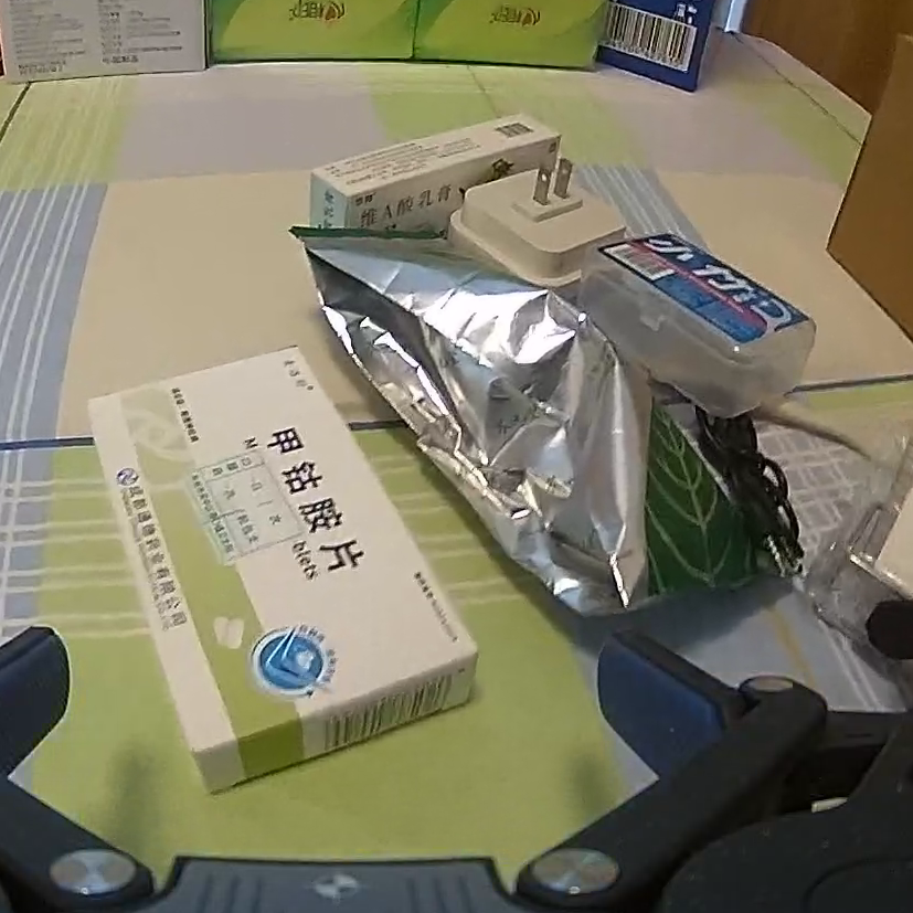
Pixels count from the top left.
Input: Measure the width of the white-and-green medicine carton @ x=305, y=628 from the image. Report lengths in centimetres. Roughly is fine. Return JSON.
Output: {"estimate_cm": 7}
